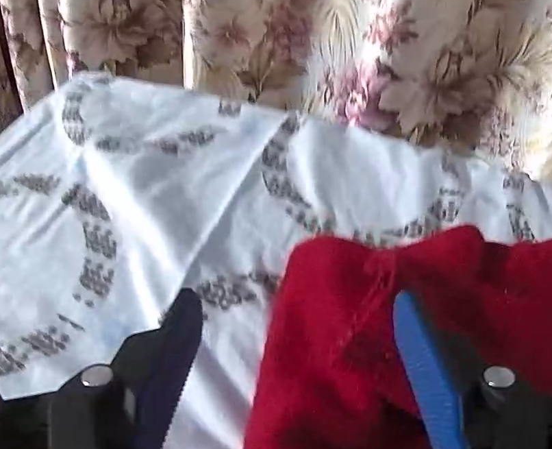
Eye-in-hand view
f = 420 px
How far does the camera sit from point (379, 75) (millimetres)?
419 millimetres
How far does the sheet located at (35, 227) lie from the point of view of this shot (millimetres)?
250 millimetres
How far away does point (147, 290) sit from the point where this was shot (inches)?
8.9 inches
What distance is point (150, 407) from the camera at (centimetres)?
7.7 centimetres
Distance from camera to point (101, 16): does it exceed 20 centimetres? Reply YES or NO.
YES
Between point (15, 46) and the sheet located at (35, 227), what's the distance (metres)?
0.502 metres
